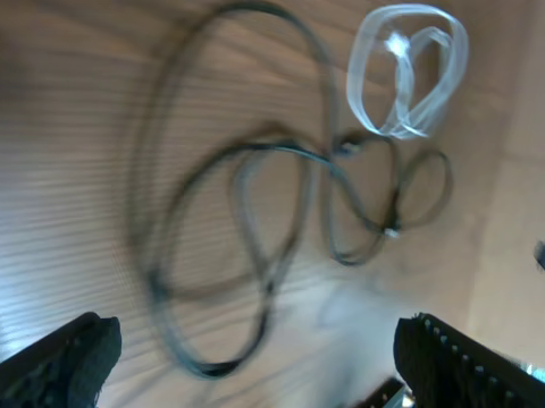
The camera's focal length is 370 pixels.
Which is at less depth: the spot at (447, 275) or the spot at (194, 113)? Going with the spot at (194, 113).
Which of the spot at (101, 185) or the spot at (358, 304) is the shorter distance from the camera? I'd say the spot at (101, 185).
does the spot at (236, 256) exceed 30 cm in distance from the camera No
Can you estimate how far the spot at (513, 116) is from the spot at (463, 176)? Round it. Approximately 23 cm.
